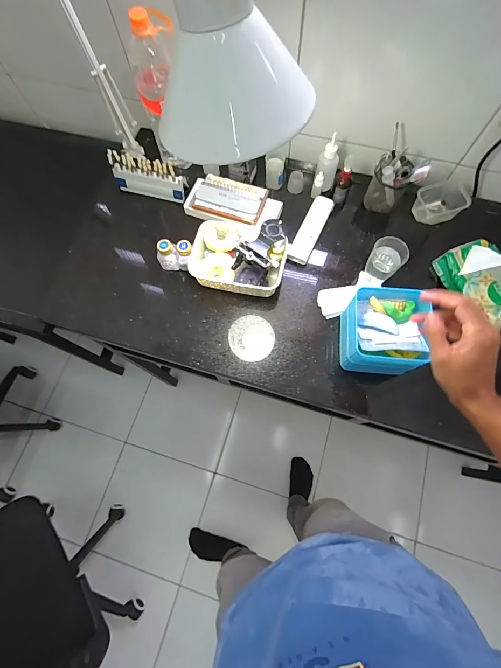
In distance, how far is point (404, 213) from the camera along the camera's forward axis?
78.2 centimetres

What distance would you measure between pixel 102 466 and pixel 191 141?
1.55m

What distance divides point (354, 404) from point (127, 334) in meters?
0.61

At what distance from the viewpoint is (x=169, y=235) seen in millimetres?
1094

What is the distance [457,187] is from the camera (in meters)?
0.73

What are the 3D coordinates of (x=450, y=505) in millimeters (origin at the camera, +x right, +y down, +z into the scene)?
(824, 706, 1309)

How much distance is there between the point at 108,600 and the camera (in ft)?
3.62

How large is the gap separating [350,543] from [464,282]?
54.1 centimetres

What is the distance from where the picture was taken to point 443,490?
1334 millimetres

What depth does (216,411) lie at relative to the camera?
5.402 feet

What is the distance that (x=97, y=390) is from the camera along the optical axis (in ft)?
5.45

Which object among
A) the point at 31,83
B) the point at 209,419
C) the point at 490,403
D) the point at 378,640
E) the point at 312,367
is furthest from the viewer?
the point at 209,419

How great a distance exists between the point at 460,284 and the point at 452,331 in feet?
1.02

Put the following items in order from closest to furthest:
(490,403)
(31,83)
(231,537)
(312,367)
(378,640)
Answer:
(378,640), (490,403), (312,367), (31,83), (231,537)

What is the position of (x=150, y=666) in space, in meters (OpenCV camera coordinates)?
(-0.347, 1.149, 1.096)

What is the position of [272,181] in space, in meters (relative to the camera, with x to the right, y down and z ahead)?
(0.056, -0.380, 0.792)

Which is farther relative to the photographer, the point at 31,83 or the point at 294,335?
the point at 31,83

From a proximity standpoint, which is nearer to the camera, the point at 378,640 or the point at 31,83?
the point at 378,640

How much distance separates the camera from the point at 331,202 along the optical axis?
2.441 feet

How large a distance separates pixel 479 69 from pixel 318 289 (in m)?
0.63

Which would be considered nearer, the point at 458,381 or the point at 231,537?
the point at 458,381

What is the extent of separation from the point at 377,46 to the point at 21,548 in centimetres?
179.5

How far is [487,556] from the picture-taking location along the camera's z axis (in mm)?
1179
